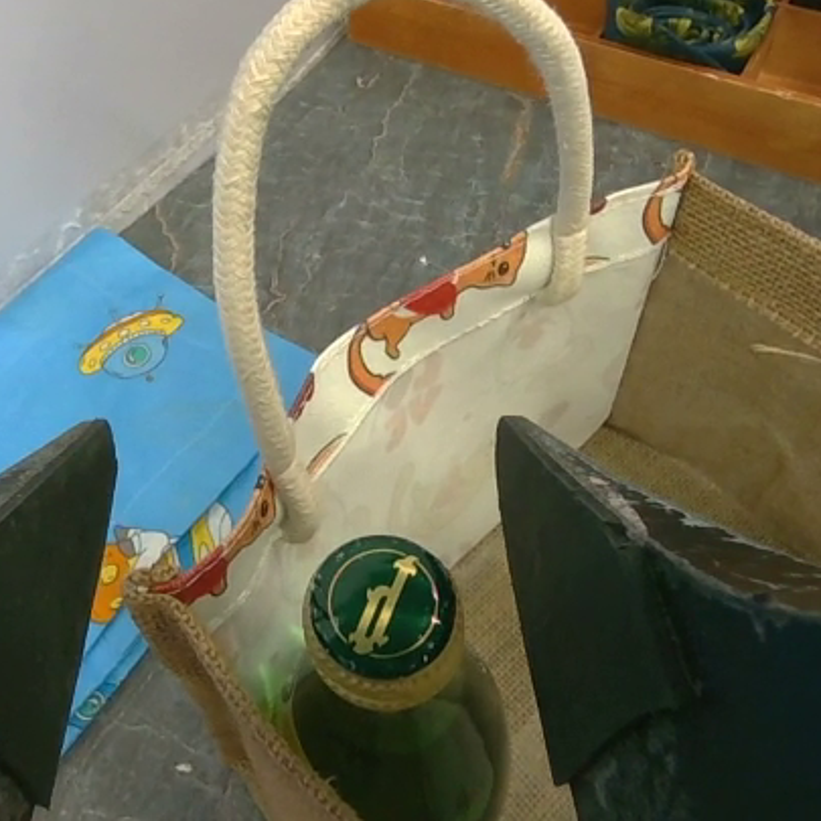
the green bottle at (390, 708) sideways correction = 1.5 cm right
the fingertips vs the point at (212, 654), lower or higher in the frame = higher
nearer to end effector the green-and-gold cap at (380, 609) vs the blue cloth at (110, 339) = the green-and-gold cap
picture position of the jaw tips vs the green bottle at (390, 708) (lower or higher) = higher
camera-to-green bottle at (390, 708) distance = 13.4 cm
